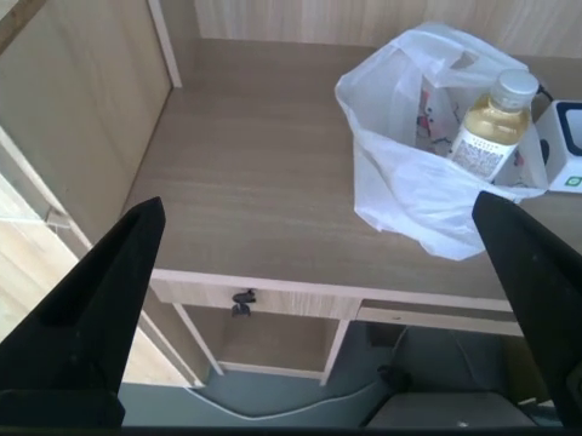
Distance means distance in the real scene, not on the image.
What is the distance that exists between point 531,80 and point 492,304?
0.24 m

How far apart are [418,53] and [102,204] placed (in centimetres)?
44.9

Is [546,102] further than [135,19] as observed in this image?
Yes

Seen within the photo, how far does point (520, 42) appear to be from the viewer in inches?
26.63

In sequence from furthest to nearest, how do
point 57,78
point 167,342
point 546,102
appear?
point 167,342 → point 546,102 → point 57,78

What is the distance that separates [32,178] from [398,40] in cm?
45.5

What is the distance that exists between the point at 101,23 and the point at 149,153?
178mm

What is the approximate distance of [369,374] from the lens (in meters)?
1.05

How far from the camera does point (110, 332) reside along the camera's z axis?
93 millimetres

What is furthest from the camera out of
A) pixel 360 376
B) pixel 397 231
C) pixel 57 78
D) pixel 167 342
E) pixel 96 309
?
pixel 360 376

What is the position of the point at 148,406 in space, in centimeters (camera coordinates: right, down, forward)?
(-35.8, 47.4, 99.4)

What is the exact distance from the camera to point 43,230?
0.38 m

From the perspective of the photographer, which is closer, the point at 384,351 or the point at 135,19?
the point at 135,19

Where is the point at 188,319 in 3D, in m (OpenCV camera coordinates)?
(-0.177, 0.175, 0.688)

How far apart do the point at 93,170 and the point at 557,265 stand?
435mm

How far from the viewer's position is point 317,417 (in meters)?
0.99

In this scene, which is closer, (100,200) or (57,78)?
(57,78)

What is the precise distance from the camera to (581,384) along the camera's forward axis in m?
0.08

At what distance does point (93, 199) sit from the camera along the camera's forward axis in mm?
432

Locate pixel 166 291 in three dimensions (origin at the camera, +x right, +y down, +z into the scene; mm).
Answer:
(-168, 100, 539)

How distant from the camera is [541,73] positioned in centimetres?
67.4

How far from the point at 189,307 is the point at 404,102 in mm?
472

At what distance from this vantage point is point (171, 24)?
57.8 centimetres
